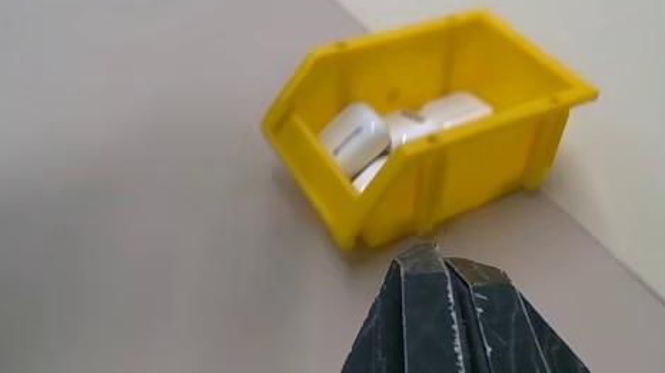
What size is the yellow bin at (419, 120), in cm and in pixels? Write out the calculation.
Real size ≈ 17.6 cm
Endpoints: (293, 173), (558, 63)
Apparent size = √((558 − 293)² + (173 − 63)²) = 287 px
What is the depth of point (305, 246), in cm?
33.5
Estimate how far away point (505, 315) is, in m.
0.070
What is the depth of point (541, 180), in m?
0.376
